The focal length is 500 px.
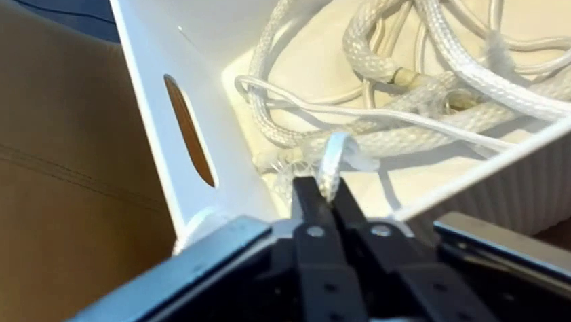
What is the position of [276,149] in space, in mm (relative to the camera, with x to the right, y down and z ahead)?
(-8, -10, 423)

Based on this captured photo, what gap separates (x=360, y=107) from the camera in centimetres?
40.8

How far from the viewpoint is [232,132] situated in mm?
415

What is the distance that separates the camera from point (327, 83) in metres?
0.439

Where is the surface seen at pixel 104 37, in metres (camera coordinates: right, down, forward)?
(-0.634, -0.433, 1.693)

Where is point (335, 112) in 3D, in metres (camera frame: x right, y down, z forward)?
(0.040, -0.039, 0.409)

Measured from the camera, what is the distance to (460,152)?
372mm

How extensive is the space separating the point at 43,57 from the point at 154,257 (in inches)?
6.92

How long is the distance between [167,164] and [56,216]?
0.268 feet

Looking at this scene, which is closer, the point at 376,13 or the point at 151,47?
the point at 151,47

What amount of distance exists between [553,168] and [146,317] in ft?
0.638

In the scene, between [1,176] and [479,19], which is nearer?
[1,176]

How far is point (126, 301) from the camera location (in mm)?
97

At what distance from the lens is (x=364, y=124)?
392 millimetres

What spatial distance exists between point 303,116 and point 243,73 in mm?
80

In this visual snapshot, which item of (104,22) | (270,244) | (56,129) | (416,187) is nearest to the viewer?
(270,244)

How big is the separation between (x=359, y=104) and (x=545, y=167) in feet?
0.685

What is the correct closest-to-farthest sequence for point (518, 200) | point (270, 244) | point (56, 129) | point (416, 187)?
1. point (270, 244)
2. point (518, 200)
3. point (56, 129)
4. point (416, 187)

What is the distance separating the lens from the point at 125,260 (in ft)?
0.986

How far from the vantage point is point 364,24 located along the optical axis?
42.7 cm

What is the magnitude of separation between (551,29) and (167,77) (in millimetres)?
280

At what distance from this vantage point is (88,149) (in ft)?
1.118

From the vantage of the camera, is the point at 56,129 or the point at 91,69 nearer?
the point at 56,129
